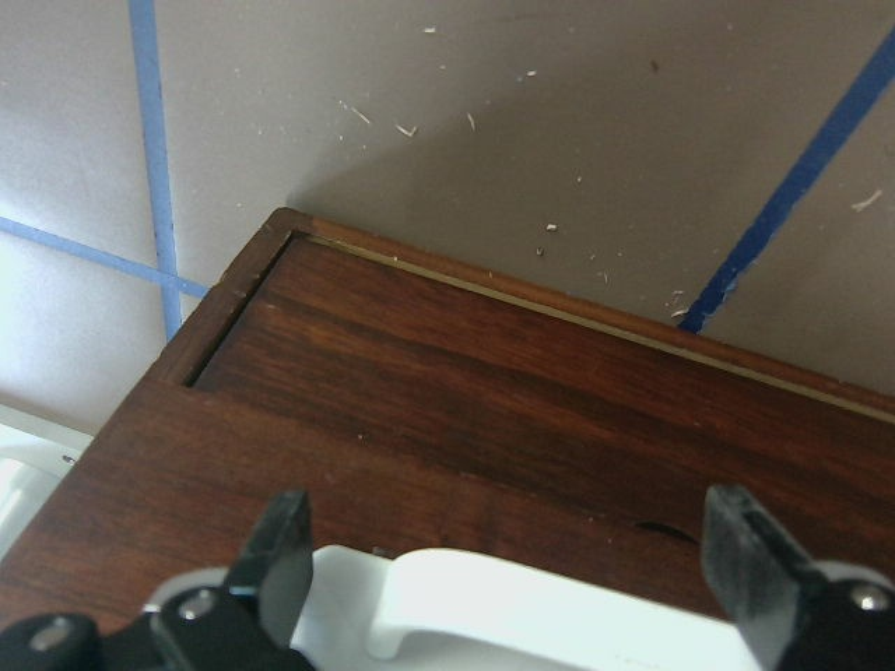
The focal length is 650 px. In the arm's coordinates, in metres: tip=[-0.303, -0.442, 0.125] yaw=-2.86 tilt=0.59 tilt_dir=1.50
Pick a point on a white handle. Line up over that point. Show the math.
White handle: pixel (560, 610)
Going straight down, the gripper lands at: (567, 205)
Error right in the picture ≈ 0.017 m
Error up in the picture ≈ -0.033 m
Picture right, in the arm's axes = (cos(yaw), sin(yaw)) = (cos(-2.86), sin(-2.86)) = (-0.961, -0.278)
Picture up, in the arm's axes = (-sin(yaw), cos(yaw)) = (0.278, -0.961)
Move = error right × picture right + error up × picture up = 0.017 × (-0.961, -0.278) + (-0.033) × (0.278, -0.961) = (-0.026, 0.027) m
Target = tip + move = (-0.303, -0.442) + (-0.026, 0.027) = (-0.329, -0.415) m
Distance to move = √((-0.026)² + 0.027²) = 0.037 m
Lined up before the move (within 0.02 m)? 0.037 ≥ 0.02, so no
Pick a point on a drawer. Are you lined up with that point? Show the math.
Drawer: pixel (463, 404)
Going straight down, the gripper lands at: (567, 205)
Error right in the picture ≈ -0.025 m
Error up in the picture ≈ -0.041 m
Picture right, in the arm's axes = (cos(yaw), sin(yaw)) = (cos(-2.86), sin(-2.86)) = (-0.961, -0.278)
Picture up, in the arm's axes = (-sin(yaw), cos(yaw)) = (0.278, -0.961)
Move = error right × picture right + error up × picture up = -0.025 × (-0.961, -0.278) + (-0.041) × (0.278, -0.961) = (0.013, 0.046) m
Target = tip + move = (-0.303, -0.442) + (0.013, 0.046) = (-0.290, -0.396) m
Distance to move = √(0.013² + 0.046²) = 0.048 m
Lined up (within 0.02 m)? 0.048 ≥ 0.02, so no
